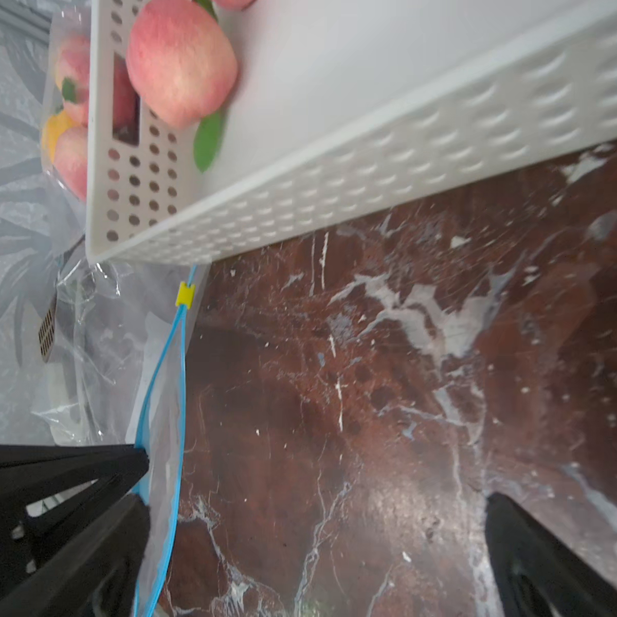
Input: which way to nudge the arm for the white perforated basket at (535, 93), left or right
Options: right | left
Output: right
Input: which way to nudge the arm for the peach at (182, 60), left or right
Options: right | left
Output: left
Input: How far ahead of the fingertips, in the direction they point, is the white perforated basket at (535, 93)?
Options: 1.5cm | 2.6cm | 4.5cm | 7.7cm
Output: 4.5cm
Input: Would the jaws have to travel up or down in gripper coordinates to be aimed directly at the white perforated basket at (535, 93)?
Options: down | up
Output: up
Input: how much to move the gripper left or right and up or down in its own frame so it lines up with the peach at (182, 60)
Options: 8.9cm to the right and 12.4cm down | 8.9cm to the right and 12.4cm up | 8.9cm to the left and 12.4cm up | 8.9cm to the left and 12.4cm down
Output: 8.9cm to the left and 12.4cm up
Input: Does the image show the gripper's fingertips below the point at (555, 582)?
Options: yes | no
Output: no
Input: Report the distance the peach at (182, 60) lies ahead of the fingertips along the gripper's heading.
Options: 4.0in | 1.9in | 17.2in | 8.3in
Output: 8.3in
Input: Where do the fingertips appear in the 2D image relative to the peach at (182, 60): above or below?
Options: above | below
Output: below
